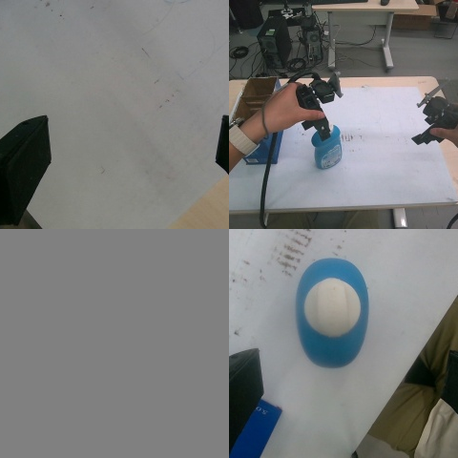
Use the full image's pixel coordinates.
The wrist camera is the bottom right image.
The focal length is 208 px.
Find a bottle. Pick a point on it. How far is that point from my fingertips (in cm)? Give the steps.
Where the fingertips would meet: pixel (349, 357), depth ~ 11.4 cm
Bottle: pixel (332, 312), depth ~ 11.2 cm
Ahead = object depth - fingertip depth = 11.2 - 11.4 = -0.2 cm
Right of the fingertips ~ -0.9 cm
Down from the fingertips ~ -2.4 cm
Total distance = sqrt(ahead**2 + right**2 + down**2) = sqrt((-0.2)**2 + (-0.9)**2 + (-2.4)**2) = 2.6 cm
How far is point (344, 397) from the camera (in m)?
0.33
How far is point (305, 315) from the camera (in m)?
0.12
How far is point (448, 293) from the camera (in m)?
0.30
